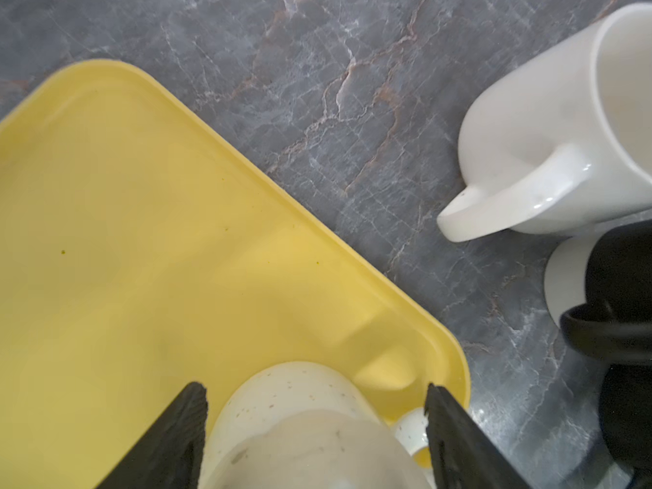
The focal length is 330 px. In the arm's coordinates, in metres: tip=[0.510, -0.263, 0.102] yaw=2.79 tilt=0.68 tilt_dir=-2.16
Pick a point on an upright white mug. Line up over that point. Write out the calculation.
Upright white mug: at (599, 117)
Spot straight below the gripper: (287, 345)
Gap right in the image: about 0.110 m
Gap up in the image: about 0.089 m
Image right, in the arm's axes = (cos(yaw), sin(yaw)) = (cos(2.79), sin(2.79)) = (-0.939, 0.344)
Image up, in the arm's axes = (-sin(yaw), cos(yaw)) = (-0.344, -0.939)
Move = gap right * image right + gap up * image up = 0.110 * (-0.939, 0.344) + 0.089 * (-0.344, -0.939) = (-0.134, -0.046) m
Goal = tip + move = (0.510, -0.263) + (-0.134, -0.046) = (0.376, -0.309) m
Distance to move = sqrt((-0.134)^2 + (-0.046)^2) = 0.142 m
Lined up already (within 0.02 m)? 0.142 >= 0.02, so no
